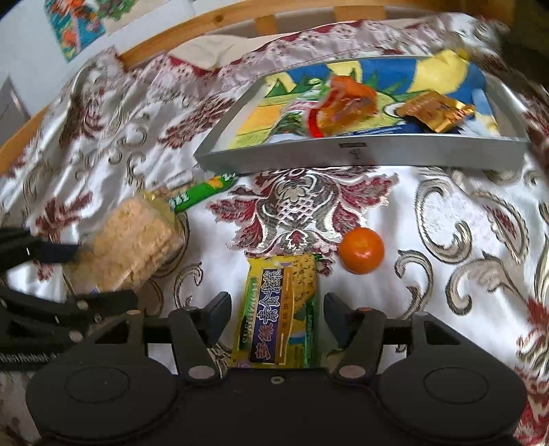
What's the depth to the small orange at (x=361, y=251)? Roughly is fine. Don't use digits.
seventeen centimetres
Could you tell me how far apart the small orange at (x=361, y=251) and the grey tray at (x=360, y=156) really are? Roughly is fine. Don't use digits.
nine centimetres
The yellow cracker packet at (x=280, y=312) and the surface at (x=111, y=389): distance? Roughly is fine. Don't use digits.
ten centimetres
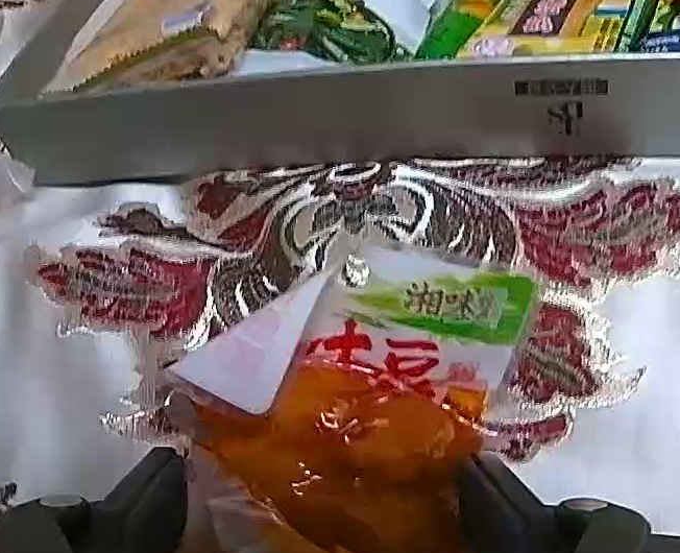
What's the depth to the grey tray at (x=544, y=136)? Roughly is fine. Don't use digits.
twenty centimetres
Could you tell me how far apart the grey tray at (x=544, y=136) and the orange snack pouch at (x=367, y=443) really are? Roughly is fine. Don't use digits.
eleven centimetres
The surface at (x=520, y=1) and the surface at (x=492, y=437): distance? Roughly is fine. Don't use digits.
fifteen centimetres
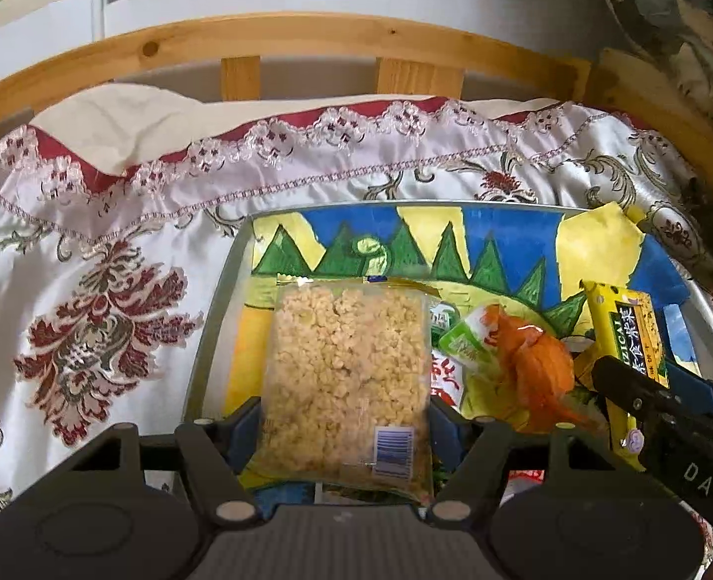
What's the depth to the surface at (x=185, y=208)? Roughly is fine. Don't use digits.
thirty-three centimetres
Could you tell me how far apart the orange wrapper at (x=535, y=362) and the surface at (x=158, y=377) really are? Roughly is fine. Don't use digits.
twenty-one centimetres
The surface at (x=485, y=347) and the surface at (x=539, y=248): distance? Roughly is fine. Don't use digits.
fifteen centimetres
